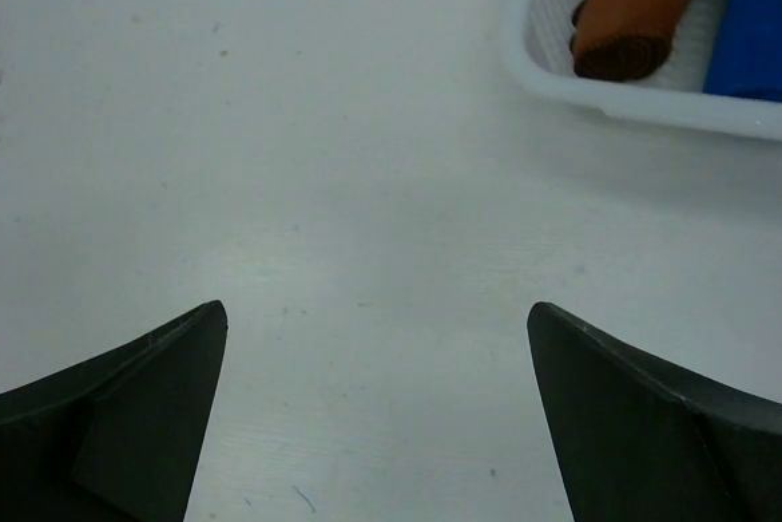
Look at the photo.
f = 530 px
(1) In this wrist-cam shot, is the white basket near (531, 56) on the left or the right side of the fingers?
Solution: right
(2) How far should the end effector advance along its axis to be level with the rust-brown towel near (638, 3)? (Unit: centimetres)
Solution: 21.7 cm
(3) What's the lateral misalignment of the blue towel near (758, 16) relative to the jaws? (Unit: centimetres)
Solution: 21.2 cm right
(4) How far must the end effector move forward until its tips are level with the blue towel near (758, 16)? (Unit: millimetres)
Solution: 205 mm
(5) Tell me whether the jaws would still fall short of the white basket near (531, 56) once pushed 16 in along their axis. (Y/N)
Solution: N
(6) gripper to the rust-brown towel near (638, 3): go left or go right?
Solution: right
